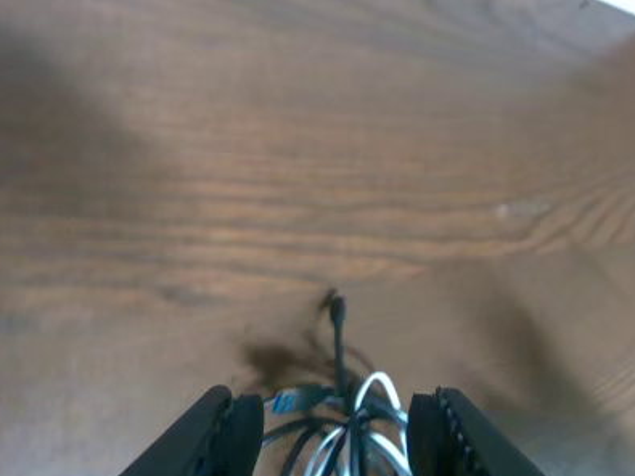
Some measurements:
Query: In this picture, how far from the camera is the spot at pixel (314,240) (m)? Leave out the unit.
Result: 0.350
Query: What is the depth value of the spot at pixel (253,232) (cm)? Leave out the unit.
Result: 32.6
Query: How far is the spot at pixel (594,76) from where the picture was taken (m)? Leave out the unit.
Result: 0.660
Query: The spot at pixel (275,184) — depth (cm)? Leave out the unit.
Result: 34.6
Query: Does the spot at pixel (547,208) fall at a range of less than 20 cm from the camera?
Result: nope
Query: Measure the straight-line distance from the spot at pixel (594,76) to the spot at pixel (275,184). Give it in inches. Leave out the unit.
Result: 20.8
